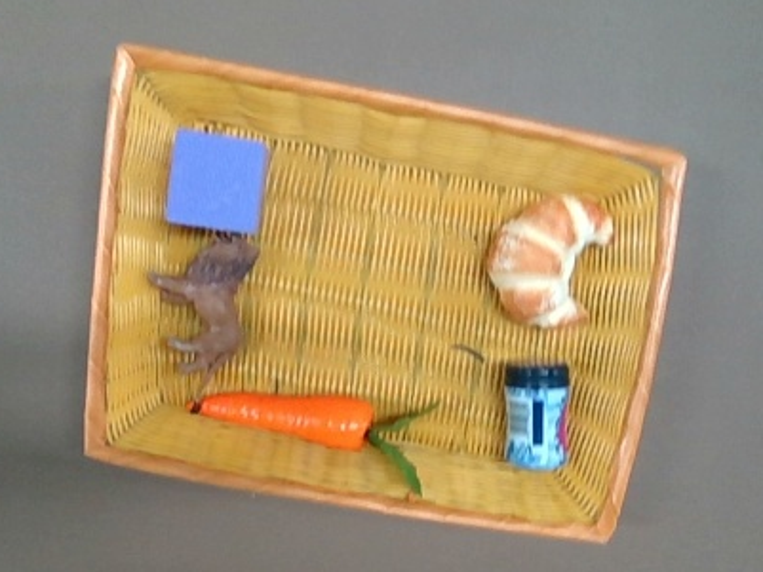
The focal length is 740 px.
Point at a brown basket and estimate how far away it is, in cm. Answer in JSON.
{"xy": [392, 190], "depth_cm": 56.2}
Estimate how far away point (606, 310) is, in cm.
56.2
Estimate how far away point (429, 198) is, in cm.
56.4
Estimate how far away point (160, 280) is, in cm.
53.5
